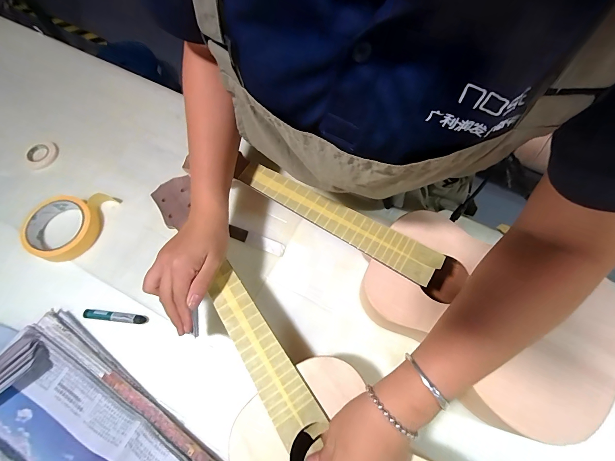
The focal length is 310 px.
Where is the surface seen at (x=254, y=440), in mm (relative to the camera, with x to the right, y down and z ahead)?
(-51, 202, 300)

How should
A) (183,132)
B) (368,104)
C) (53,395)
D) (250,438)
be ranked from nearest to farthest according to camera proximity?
(368,104)
(250,438)
(53,395)
(183,132)

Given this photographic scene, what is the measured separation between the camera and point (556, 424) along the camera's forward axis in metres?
0.292

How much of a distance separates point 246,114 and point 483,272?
24.9 cm

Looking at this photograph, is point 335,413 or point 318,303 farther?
point 318,303

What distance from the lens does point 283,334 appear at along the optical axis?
400 mm

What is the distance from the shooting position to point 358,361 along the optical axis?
1.267 ft

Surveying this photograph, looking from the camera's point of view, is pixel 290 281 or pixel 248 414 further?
pixel 290 281

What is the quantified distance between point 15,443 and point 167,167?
0.393 metres

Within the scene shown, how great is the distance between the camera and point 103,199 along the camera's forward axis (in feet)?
1.548

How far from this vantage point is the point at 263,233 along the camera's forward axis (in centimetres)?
46.1

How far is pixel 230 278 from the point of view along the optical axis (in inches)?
14.55

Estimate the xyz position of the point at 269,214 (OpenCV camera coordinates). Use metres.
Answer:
(-0.058, -0.025, 0.472)

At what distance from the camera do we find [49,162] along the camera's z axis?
50.3 centimetres

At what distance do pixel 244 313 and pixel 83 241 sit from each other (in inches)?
10.84

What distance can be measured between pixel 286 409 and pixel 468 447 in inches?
8.64

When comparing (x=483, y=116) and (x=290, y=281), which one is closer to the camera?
(x=483, y=116)

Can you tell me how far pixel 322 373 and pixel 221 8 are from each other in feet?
1.056

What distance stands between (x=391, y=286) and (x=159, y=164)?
41.3cm

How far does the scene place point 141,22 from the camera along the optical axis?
1.729 m

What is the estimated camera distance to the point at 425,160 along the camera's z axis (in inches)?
7.90

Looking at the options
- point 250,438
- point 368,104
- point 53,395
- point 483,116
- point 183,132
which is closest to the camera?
point 483,116

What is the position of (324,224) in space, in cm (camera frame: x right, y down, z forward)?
(2.2, -0.8, 39.2)
